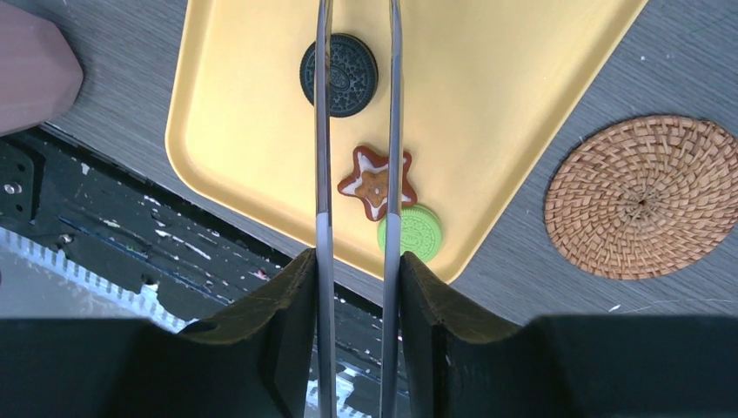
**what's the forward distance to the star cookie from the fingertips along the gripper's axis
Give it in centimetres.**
Around 8.6 cm

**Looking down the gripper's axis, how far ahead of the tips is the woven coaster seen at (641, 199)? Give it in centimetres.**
Around 6.7 cm

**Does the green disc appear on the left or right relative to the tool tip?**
Right

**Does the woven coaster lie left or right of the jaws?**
Right

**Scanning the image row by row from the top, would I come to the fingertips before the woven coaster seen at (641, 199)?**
No

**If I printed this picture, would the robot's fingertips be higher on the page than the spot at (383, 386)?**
Yes

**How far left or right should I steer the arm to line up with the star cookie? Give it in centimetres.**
0.4 cm right

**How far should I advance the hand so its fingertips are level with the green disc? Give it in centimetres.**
Around 7.3 cm

